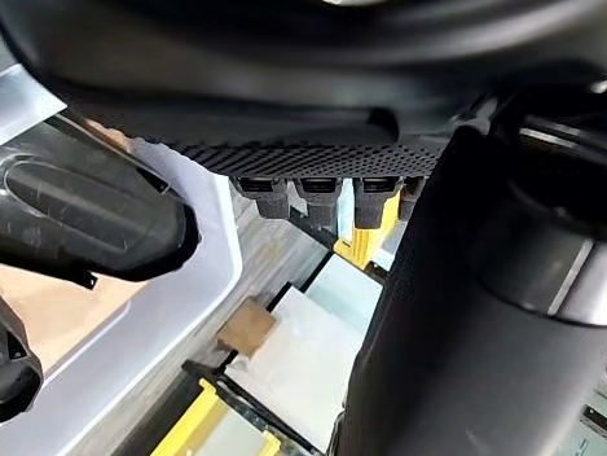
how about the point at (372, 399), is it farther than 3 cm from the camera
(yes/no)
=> yes
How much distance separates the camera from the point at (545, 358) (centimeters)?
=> Roughly 5.0 cm.
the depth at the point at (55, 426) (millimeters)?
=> Approximately 506 mm.
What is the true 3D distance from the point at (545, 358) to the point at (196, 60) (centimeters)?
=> ~6.2 cm
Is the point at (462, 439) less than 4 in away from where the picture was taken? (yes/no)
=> yes
